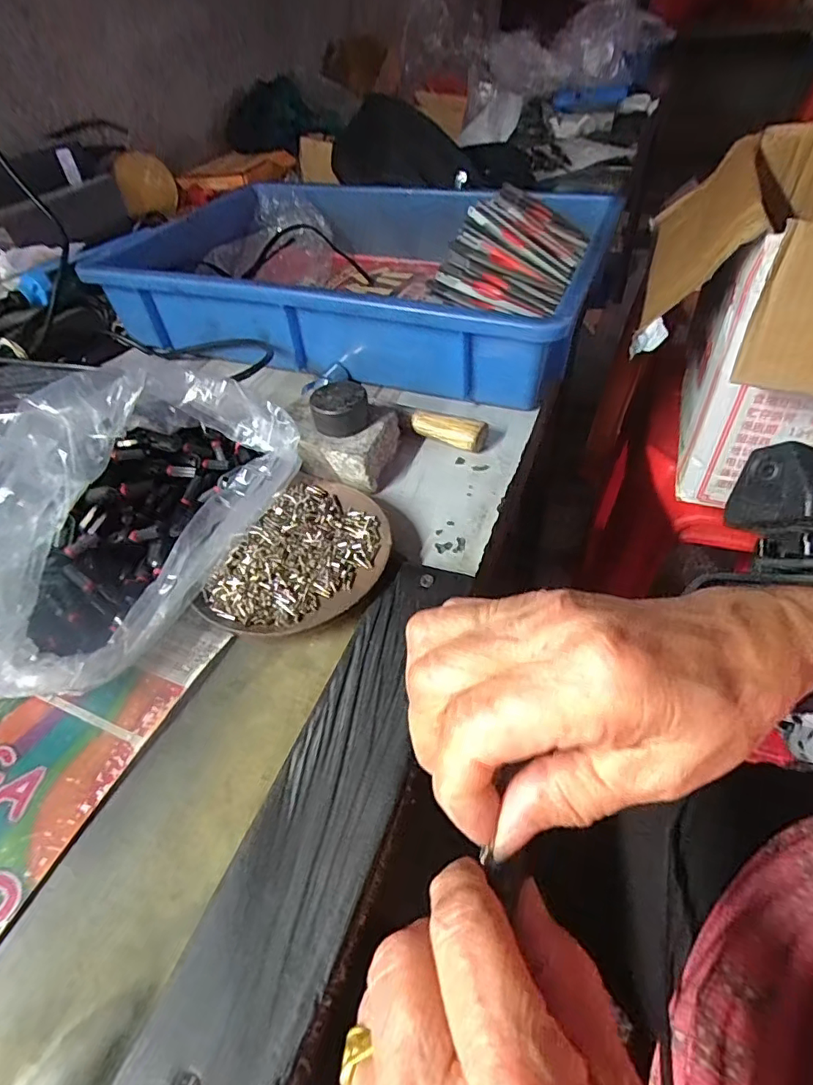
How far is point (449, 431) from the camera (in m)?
0.376
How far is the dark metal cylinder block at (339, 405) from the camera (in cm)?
35.4
